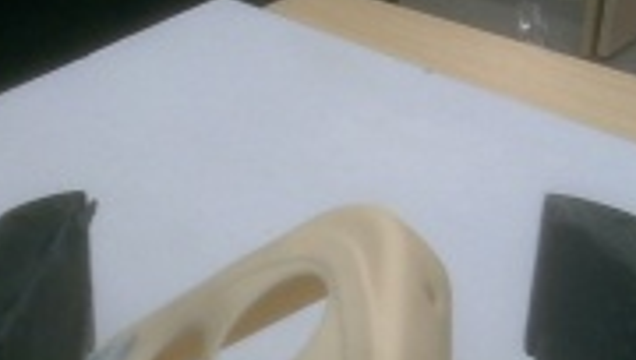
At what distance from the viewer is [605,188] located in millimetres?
364

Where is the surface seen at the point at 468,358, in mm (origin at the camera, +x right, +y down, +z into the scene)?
(54, 65, 285)

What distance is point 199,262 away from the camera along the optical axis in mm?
335

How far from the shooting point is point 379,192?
1.221ft

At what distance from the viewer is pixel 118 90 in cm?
47.0

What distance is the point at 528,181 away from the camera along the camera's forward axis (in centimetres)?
37.2

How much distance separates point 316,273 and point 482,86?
404 millimetres

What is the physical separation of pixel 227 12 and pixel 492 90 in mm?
199

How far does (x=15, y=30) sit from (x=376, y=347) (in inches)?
38.14

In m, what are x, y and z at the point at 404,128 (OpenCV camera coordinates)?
(0.045, -0.027, 0.418)

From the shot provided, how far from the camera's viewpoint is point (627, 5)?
69.20 inches

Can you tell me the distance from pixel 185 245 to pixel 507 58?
0.873ft

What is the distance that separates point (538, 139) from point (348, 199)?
106 mm

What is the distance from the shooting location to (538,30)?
6.272 ft

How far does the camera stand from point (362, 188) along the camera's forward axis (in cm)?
37.7

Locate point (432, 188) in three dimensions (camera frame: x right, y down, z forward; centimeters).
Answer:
(5.4, 0.4, 37.3)

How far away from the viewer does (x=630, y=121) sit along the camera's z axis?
17.32 inches

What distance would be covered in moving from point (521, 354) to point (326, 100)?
0.205 metres
